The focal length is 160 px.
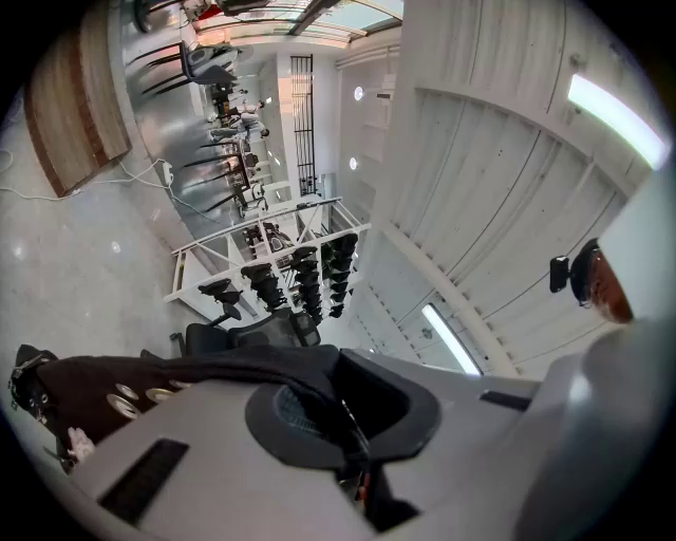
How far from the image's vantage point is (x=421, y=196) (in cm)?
187.2

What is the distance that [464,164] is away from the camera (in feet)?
3.971

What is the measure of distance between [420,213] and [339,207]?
3.794 feet

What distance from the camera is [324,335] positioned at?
5870mm

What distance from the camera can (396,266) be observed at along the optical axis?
2932mm

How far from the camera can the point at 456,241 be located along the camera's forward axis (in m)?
1.665

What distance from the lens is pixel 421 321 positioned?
9.072 feet

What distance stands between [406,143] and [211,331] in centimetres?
278.0

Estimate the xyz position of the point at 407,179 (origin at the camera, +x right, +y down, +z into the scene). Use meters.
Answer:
(0.994, -1.297, 1.961)

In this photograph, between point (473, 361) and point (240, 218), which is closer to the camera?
point (473, 361)

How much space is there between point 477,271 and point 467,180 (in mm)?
1030

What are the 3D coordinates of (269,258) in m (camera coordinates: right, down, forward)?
(-0.571, -0.108, 1.306)

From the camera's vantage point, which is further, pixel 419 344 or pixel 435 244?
pixel 419 344

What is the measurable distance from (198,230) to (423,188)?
286.7 cm

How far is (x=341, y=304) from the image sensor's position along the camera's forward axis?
2.845 meters

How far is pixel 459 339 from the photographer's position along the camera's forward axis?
1.650 meters

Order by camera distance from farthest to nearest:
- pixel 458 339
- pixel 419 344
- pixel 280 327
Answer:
pixel 419 344 > pixel 458 339 > pixel 280 327

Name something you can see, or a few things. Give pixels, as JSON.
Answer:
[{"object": "bag", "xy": [127, 379]}]
